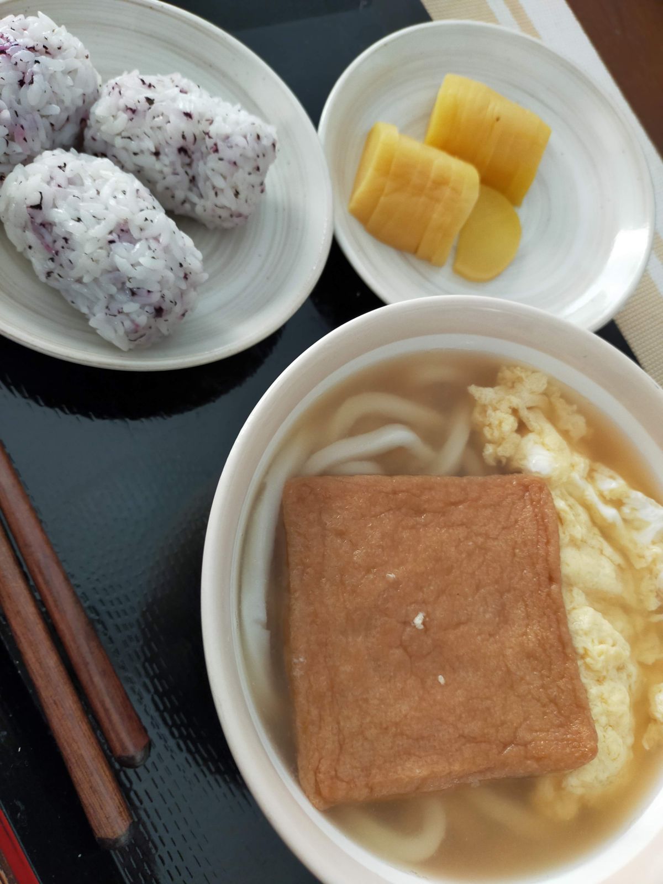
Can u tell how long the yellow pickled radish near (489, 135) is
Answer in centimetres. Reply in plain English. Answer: It measures roughly 4.9 cm.
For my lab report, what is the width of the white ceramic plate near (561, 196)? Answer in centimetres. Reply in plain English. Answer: I'd say 14.1 cm.
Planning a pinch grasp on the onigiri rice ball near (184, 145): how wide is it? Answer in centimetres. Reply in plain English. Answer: It measures about 3.8 cm.
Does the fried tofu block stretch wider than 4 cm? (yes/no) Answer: Yes
